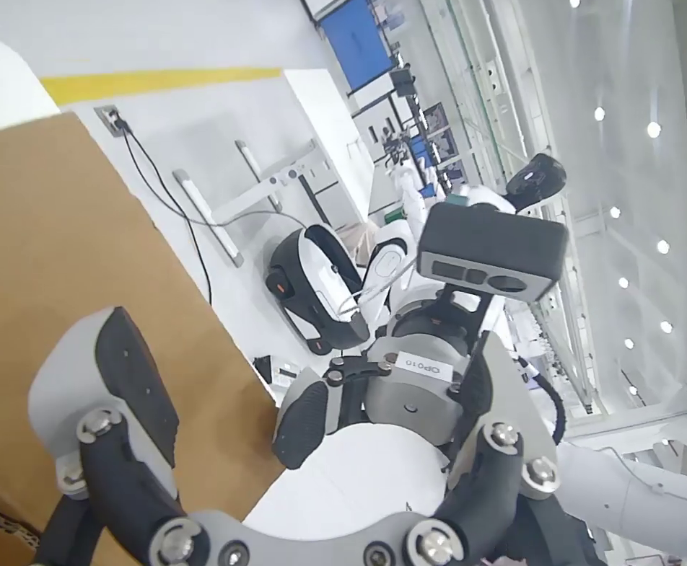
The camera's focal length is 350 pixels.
[request] Is it the case that the spot at pixel column 475, row 240 is closer to the camera than the spot at pixel column 420, row 26?
[reply] yes
[request] is the spot at pixel column 140, row 492 nearer to camera compared to the spot at pixel column 409, row 29
[reply] yes
[request] Camera distance of the spot at pixel column 121, row 526? Tell me briefly.
[reply] The spot at pixel column 121, row 526 sits about 0.06 m away.
